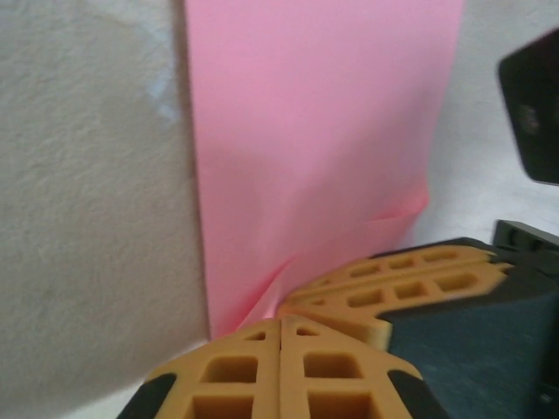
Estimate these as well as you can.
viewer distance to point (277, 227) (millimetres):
96
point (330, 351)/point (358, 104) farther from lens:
point (358, 104)
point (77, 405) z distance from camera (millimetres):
77
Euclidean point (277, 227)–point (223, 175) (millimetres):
25
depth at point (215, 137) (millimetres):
74
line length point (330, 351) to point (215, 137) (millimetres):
52
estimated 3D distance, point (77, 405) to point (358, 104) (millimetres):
105
